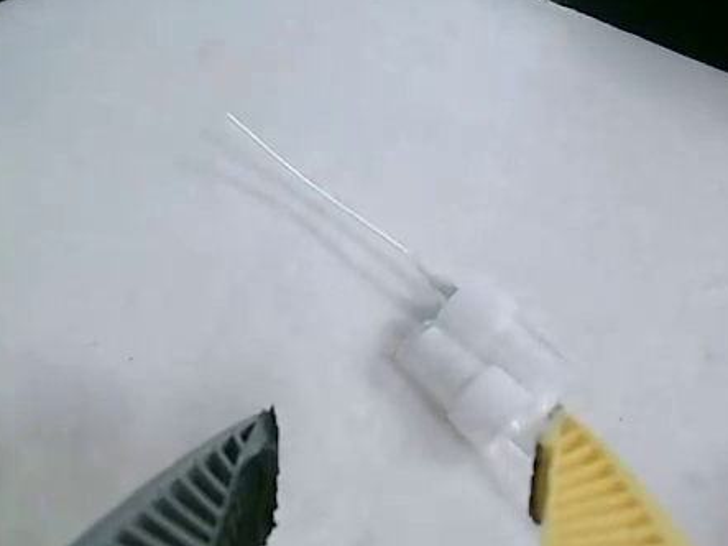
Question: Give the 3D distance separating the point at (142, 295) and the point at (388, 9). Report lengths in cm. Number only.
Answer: 21.7

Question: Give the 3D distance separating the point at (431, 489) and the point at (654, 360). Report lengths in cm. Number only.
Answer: 10.2

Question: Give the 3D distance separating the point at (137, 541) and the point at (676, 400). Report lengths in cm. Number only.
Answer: 21.7

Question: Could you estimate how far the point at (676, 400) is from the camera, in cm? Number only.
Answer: 25.8

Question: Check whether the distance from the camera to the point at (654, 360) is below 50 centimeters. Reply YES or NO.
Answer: YES.

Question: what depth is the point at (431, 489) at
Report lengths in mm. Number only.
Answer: 218

